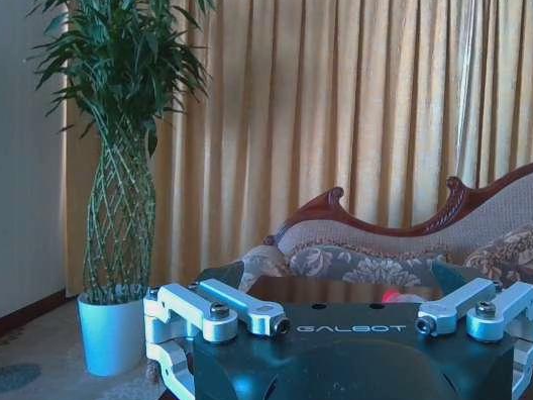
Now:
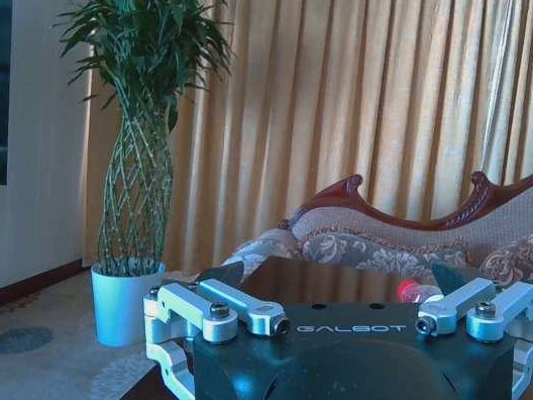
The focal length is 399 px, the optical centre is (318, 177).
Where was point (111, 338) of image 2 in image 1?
[102, 368]
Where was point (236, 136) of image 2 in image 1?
[216, 156]
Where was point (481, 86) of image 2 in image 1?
[450, 93]
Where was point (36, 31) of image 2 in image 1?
[8, 63]
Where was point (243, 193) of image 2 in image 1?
[227, 211]
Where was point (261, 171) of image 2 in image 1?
[244, 188]
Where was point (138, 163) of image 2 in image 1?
[121, 189]
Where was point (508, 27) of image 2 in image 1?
[471, 37]
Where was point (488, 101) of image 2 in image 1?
[458, 108]
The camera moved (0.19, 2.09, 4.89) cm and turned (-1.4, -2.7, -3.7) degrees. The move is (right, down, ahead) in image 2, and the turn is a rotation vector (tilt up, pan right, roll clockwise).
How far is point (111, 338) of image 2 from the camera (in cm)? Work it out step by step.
In image 1: (102, 368)
Lens distortion: small
Without the rotation = (102, 368) rotated by (1.4, 2.7, 3.7) degrees = (117, 339)
Parallax in x = 117 - 111 = 6 px, too small to triangulate
Depth ≈ 183.2 cm
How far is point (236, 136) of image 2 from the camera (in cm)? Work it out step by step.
In image 1: (216, 156)
Lens distortion: small
Without the rotation = (216, 156) rotated by (1.4, 2.7, 3.7) degrees = (237, 141)
Parallax in y = 141 - 136 = 5 px, too small to triangulate
Depth ≈ 249.6 cm
